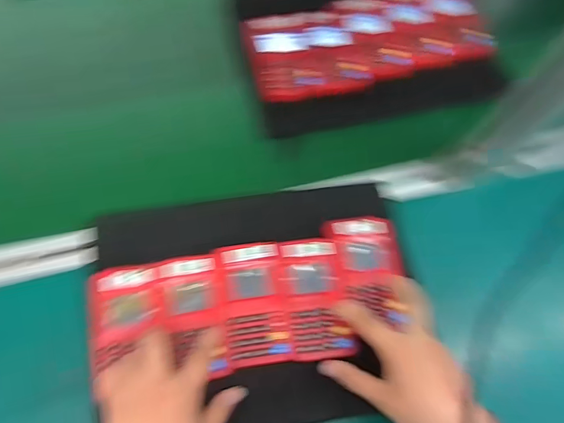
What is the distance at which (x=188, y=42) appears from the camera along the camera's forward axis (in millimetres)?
772

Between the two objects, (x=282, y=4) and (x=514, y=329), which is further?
(x=514, y=329)

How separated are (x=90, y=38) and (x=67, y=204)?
297 mm

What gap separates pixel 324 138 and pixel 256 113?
0.14 m

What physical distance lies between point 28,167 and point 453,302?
99.6cm

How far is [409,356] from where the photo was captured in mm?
350

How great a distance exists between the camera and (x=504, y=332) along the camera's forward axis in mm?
976

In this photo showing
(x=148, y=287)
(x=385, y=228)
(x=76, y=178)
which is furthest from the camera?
(x=76, y=178)

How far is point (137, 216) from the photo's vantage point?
0.46 meters

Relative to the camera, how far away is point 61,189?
728 mm

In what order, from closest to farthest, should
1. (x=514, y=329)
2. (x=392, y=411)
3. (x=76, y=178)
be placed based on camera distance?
(x=392, y=411) < (x=76, y=178) < (x=514, y=329)

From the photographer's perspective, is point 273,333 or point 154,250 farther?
point 154,250

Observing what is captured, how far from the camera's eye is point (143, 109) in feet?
2.58

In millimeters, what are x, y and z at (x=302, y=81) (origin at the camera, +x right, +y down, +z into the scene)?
(25, -163, 538)

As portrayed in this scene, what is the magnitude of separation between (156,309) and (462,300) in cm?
88.1

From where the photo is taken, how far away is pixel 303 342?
1.288ft

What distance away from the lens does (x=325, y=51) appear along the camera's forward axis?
0.56m

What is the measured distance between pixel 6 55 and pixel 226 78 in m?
0.37

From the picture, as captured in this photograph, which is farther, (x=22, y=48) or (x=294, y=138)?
(x=294, y=138)

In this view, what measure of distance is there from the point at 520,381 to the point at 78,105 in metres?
1.09

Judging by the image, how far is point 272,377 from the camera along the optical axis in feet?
1.56

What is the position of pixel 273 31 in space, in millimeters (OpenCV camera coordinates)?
(-14, -238, 566)

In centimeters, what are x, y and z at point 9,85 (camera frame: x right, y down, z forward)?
(-44.6, -20.5, 64.8)
